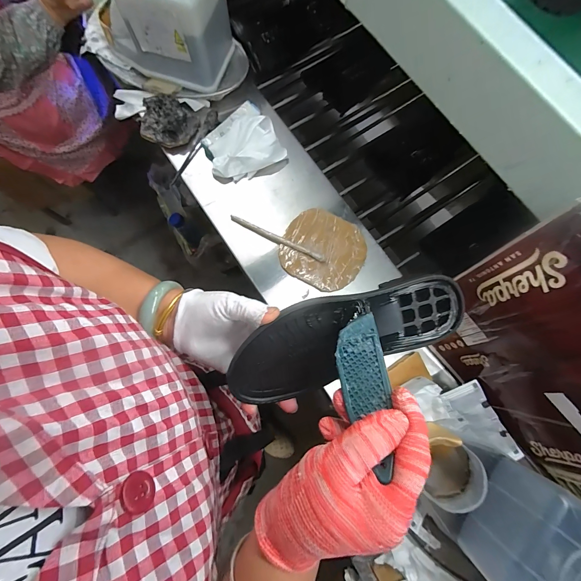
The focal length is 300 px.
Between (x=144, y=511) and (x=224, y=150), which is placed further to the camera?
(x=224, y=150)

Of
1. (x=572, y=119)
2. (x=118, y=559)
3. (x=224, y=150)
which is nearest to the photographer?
(x=118, y=559)

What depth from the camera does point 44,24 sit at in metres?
0.66

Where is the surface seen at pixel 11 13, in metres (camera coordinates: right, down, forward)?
(-0.576, -0.572, 0.625)

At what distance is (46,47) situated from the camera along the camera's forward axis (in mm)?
668

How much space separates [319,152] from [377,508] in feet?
2.91

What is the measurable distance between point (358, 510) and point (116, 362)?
0.18m

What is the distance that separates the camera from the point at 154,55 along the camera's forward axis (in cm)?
58.3

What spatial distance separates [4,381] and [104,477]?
8.0 centimetres

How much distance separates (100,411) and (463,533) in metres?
0.46

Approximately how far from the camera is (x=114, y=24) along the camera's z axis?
0.63 metres

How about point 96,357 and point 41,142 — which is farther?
point 41,142

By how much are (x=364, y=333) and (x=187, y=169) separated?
1.706 feet

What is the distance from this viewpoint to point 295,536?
181 mm

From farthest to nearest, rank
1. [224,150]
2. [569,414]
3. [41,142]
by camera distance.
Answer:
[41,142]
[224,150]
[569,414]

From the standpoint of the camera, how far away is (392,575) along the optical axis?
0.45 m

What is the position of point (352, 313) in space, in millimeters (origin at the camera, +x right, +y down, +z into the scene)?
(53, 20, 259)

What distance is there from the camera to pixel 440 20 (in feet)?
0.96

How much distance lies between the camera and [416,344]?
27.2 centimetres

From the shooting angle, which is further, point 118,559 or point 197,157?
point 197,157

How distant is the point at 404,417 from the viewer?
19.2cm

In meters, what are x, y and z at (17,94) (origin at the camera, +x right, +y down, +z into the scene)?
(-0.702, -0.505, 0.778)

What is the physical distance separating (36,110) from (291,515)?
1128 millimetres
